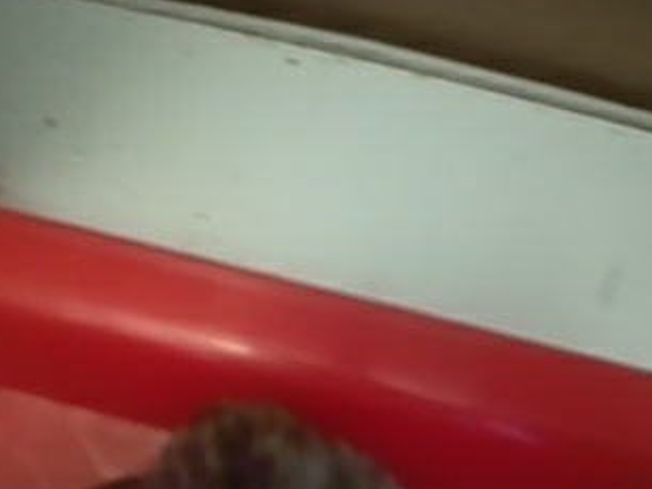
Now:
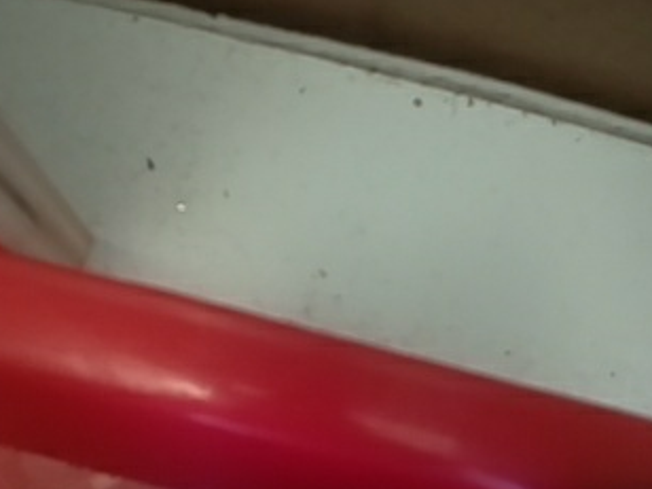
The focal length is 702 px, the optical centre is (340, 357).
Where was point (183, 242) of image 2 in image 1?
[77, 190]
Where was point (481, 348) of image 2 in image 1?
[347, 280]
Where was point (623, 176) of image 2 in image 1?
[486, 124]
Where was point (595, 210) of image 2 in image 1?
[458, 155]
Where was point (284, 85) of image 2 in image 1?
[172, 49]
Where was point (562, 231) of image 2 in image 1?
[426, 175]
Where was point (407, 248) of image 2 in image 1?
[281, 192]
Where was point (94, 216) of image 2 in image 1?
out of view
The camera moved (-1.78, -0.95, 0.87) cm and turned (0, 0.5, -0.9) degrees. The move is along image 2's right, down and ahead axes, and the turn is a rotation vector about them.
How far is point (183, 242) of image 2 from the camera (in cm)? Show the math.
Same point in image 1: (77, 190)
Lens distortion: small
Corrected for the turn = (77, 190) rotated by (0, -0.5, 0.9) degrees = (73, 185)
Disparity in x = 73 − 183 = -110 px
Pixels from centre = 73 − 340 = -267 px
Depth = (focal length × move right − pixels from centre × move ahead) / disparity = (702 × (-1.78) − (-267) × 0.87) / (-110) = (-1249.56 − (-232.29)) / (-110) = -1017.27 / (-110) = 9.2 cm
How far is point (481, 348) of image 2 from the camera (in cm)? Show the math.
Same point in image 1: (347, 280)
Lens distortion: small
Corrected for the turn = (347, 280) rotated by (0, -0.5, 0.9) degrees = (342, 280)
Disparity in x = 342 − 481 = -139 px
Pixels from centre = 342 − 340 = 2 px
Depth = (focal length × move right − pixels from centre × move ahead) / disparity = (702 × (-1.78) − 2 × 0.87) / (-139) = (-1249.56 − 1.74) / (-139) = -1251.3 / (-139) = 9.0 cm
